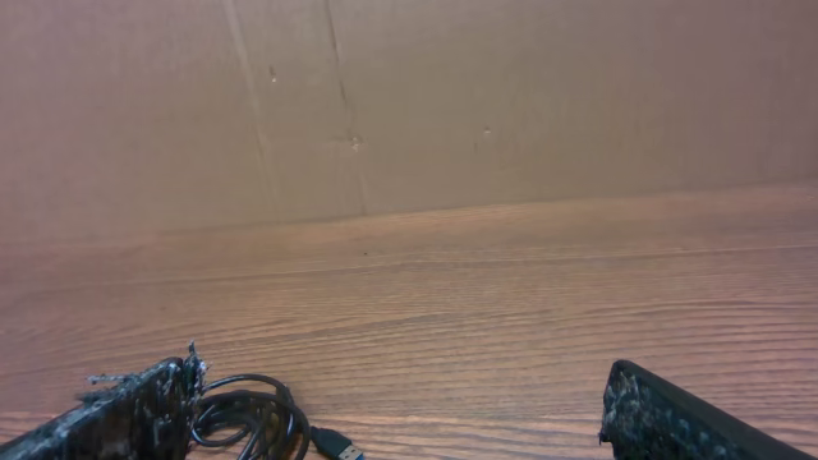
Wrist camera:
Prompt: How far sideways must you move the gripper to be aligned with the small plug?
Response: 5.8 cm to the left to line up with the small plug.

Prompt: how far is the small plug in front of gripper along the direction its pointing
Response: I'd say 12.9 cm.

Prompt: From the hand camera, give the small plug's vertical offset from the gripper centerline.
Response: 18.1 cm down in the wrist view.

